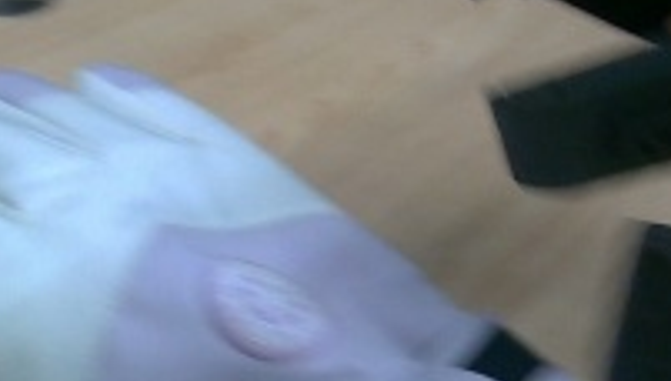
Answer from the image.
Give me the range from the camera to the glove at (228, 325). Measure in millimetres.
152 mm
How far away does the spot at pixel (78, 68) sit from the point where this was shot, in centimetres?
32.8 cm
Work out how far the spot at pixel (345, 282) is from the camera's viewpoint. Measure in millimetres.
183 mm
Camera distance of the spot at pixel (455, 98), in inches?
14.6 in
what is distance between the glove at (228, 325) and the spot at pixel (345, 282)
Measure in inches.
1.6 in
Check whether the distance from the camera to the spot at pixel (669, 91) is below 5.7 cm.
no
